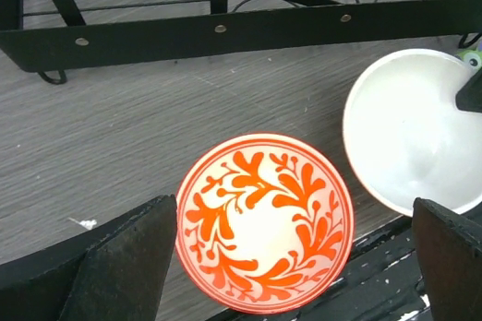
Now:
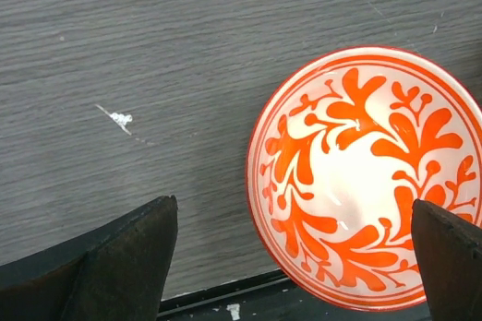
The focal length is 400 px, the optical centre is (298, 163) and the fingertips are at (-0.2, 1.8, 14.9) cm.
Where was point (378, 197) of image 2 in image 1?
[285, 237]
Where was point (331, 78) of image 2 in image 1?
[225, 161]
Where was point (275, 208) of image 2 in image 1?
[204, 258]
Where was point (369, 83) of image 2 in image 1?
[254, 158]
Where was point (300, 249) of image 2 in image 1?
[227, 284]
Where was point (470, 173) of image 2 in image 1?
[335, 202]
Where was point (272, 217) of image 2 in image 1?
[201, 264]
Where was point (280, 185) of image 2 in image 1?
[207, 243]
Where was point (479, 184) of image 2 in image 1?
[341, 209]
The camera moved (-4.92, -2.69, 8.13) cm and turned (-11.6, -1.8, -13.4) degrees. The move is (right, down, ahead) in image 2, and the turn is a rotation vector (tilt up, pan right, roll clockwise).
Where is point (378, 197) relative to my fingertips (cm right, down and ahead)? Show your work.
Same point in image 1: (285, 237)
Lens distortion: small
With the camera's turn undone = (285, 237) rotated by (11.6, 1.8, 13.4) degrees = (290, 152)
Disparity in x = 290 − 378 = -88 px
Pixels from centre = 290 − 298 = -8 px
Depth = (focal length × move right − pixels from centre × move ahead) / disparity = (400 × (-4.92) − (-8) × 8.13) / (-88) = (-1968 − (-65.04)) / (-88) = -1902.96 / (-88) = 21.6 cm
Right of the camera = (x − centre x) × depth / focal length = (378 − 298) × 21.6 / 400 = 4.3 cm
Down from the camera = (y − centre y) × depth / focal length = (197 − 163) × 21.6 / 400 = 1.8 cm
From the fingertips = (right, down, depth) − fingertips = (4.3, 1.8, 21.6) − (-0.2, 1.8, 14.9) = (4.5, 0.0, 6.7) cm
If I closed now, would that point be between the fingertips? no
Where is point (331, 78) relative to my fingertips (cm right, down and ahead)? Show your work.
Same point in image 1: (225, 161)
Lens distortion: small
With the camera's turn undone = (225, 161) rotated by (11.6, 1.8, 13.4) degrees = (248, 64)
Disparity in x = 248 − 331 = -83 px
Pixels from centre = 248 − 298 = -50 px
Depth = (focal length × move right − pixels from centre × move ahead) / disparity = (400 × (-4.92) − (-50) × 8.13) / (-83) = (-1968 − (-406.5)) / (-83) = -1561.5 / (-83) = 18.8 cm
Right of the camera = (x − centre x) × depth / focal length = (331 − 298) × 18.8 / 400 = 1.6 cm
Down from the camera = (y − centre y) × depth / focal length = (78 − 163) × 18.8 / 400 = -4.0 cm
From the fingertips = (right, down, depth) − fingertips = (1.6, -4.0, 18.8) − (-0.2, 1.8, 14.9) = (1.8, -5.8, 3.9) cm
If I closed now, would that point be between the fingertips? no
